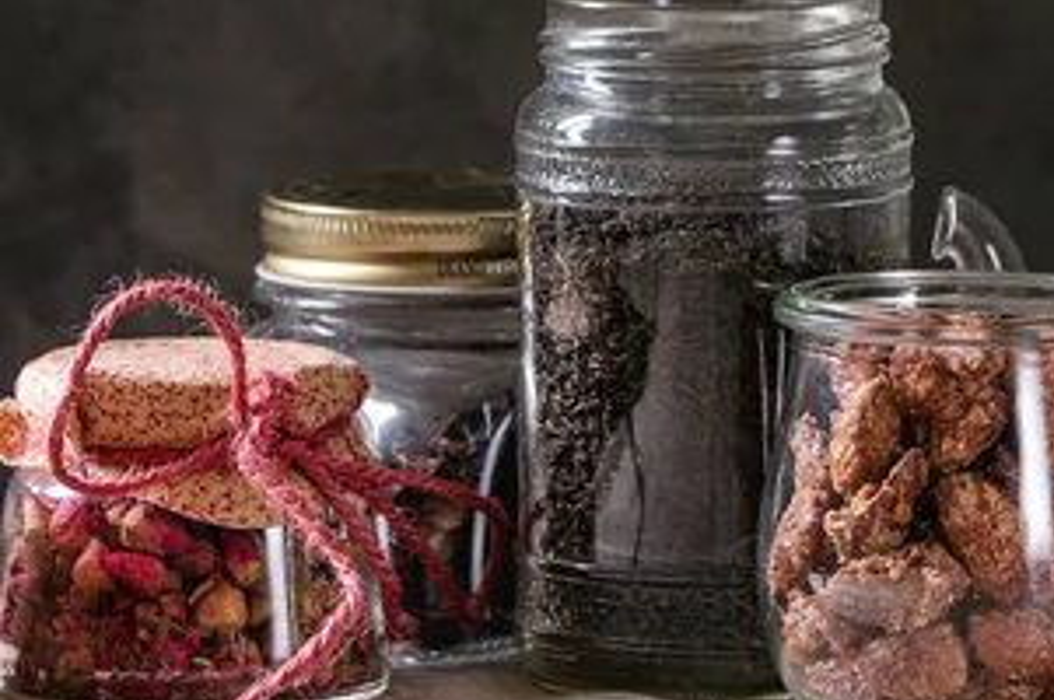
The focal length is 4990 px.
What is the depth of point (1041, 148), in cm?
118.7
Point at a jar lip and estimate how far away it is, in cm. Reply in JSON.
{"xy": [957, 306], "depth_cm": 99.7}
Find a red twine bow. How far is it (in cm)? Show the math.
Location: (271, 474)
Edges: (99, 309), (407, 635)
Apparent span = sqrt((407 - 99)^2 + (635 - 309)^2) = 448 px
Actual span ≈ 8.9 cm
Distance = focal length * actual span / apparent span = 4990 * 8.9 / 448 = 99.1 cm
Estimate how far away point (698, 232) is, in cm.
101.2
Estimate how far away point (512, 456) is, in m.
1.067
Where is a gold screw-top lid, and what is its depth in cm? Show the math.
Location: (393, 232)
Edges: (264, 232), (512, 229)
Apparent span = sqrt((512 - 264)^2 + (232 - 229)^2) = 248 px
Actual span ≈ 5.3 cm
Distance = focal length * actual span / apparent span = 4990 * 5.3 / 248 = 106.6 cm
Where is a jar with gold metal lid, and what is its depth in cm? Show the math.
Location: (414, 355)
Edges: (372, 176), (491, 656)
Apparent span = sqrt((491 - 372)^2 + (656 - 176)^2) = 495 px
Actual span ≈ 10.6 cm
Distance = focal length * actual span / apparent span = 4990 * 10.6 / 495 = 106.9 cm
